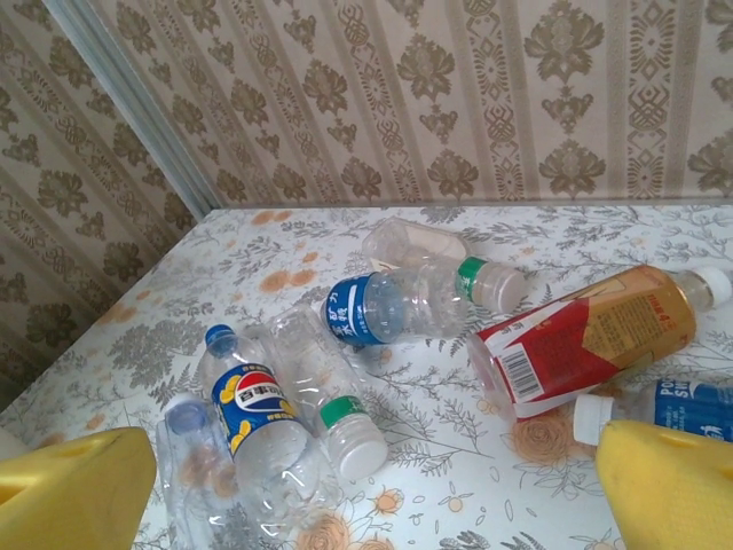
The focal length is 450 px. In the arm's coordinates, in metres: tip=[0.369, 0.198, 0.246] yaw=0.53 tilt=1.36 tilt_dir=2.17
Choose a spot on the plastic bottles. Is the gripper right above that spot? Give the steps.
Plastic bottles: pixel (401, 304)
Where the gripper would land: below the image
Error right in the image ≈ -0.030 m
Error up in the image ≈ 0.236 m
Image right, in the arm's axes = (cos(yaw), sin(yaw)) = (cos(0.53), sin(0.53)) = (0.863, 0.506)
Image up, in the arm's axes = (-sin(yaw), cos(yaw)) = (-0.506, 0.863)
Move = error right * image right + error up * image up = -0.030 * (0.863, 0.506) + 0.236 * (-0.506, 0.863) = (-0.145, 0.188) m
Goal = tip + move = (0.369, 0.198) + (-0.145, 0.188) = (0.224, 0.386) m
Length of the move = sqrt((-0.145)^2 + 0.188^2) = 0.237 m
Lined up (within 0.02 m)? 0.237 >= 0.02, so no
